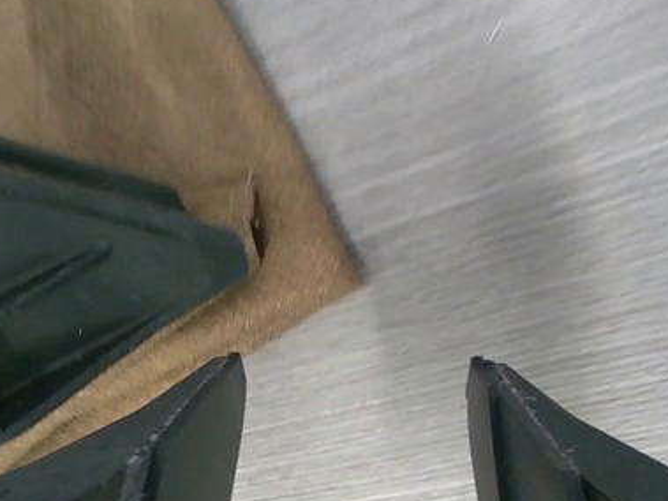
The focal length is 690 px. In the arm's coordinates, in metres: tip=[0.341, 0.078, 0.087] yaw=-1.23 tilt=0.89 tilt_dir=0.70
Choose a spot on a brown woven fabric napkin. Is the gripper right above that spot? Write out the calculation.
Brown woven fabric napkin: at (133, 64)
Spot straight below the gripper: (450, 343)
Error right in the picture ~ -0.107 m
Error up in the picture ~ 0.092 m
Picture right, in the arm's axes = (cos(yaw), sin(yaw)) = (cos(-1.23), sin(-1.23)) = (0.334, -0.942)
Picture up, in the arm's axes = (-sin(yaw), cos(yaw)) = (0.942, 0.334)
Move = error right * picture right + error up * picture up = -0.107 * (0.334, -0.942) + 0.092 * (0.942, 0.334) = (0.051, 0.132) m
Target = tip + move = (0.341, 0.078) + (0.051, 0.132) = (0.392, 0.210) m
Length of the move = sqrt(0.051**2 + 0.132**2) = 0.142 m
Lined up (within 0.02 m)? 0.142 >= 0.02, so no
